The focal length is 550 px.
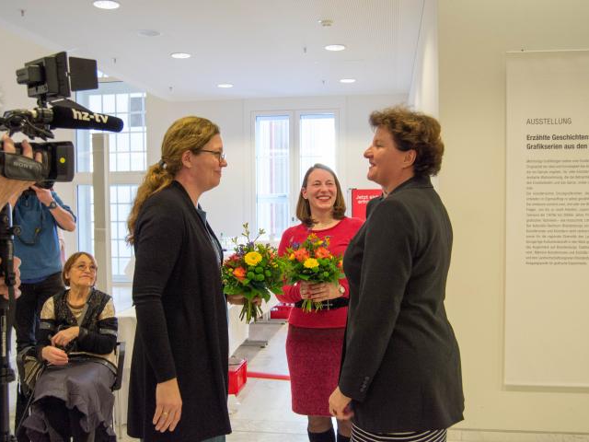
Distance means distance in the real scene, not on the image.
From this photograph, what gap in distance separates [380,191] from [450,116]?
422 centimetres

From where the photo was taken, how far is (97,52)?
6082mm

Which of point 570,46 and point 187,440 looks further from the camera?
point 570,46

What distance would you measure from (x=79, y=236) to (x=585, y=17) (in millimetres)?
8728

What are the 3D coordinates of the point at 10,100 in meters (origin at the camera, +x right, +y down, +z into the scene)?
(-3.15, -1.33, 6.07)

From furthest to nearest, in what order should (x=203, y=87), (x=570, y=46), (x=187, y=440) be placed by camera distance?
1. (x=203, y=87)
2. (x=570, y=46)
3. (x=187, y=440)

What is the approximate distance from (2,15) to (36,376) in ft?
11.7

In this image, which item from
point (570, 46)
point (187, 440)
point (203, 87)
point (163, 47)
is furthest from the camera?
point (203, 87)

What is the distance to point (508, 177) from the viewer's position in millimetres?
3113

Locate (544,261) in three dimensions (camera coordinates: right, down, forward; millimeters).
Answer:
(1419, 232, 3114)

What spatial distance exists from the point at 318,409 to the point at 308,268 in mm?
674

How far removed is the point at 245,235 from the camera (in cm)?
218

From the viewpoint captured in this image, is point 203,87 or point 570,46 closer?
point 570,46

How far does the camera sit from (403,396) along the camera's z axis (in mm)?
1469

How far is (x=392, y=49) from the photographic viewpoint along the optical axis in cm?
598

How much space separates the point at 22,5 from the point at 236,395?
11.9 ft

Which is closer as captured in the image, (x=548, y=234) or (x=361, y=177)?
(x=548, y=234)

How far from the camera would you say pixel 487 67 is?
10.3ft

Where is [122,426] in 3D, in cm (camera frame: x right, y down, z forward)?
(-102, 123, 326)

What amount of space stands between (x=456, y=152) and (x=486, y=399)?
145 centimetres

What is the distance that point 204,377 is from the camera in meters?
1.58

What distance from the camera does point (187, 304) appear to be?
1555 millimetres

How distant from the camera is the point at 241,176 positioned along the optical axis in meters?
9.23
